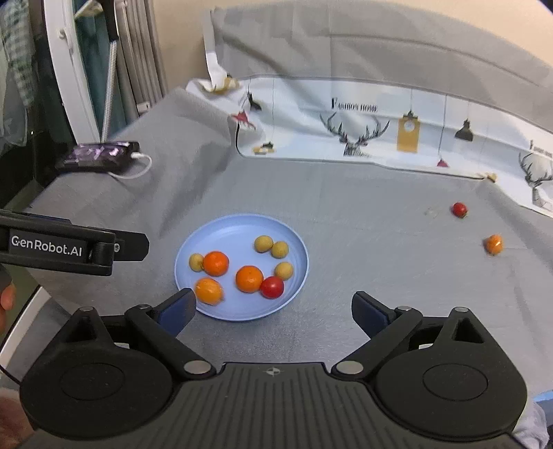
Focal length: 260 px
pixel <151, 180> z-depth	38.7 centimetres
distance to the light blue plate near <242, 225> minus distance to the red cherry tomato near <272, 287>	10.3 centimetres
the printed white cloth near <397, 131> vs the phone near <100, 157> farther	The printed white cloth
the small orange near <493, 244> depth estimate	36.9 centimetres
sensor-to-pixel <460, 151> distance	55.7 centimetres
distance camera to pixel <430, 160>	58.0 centimetres
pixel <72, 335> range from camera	6.4 centimetres
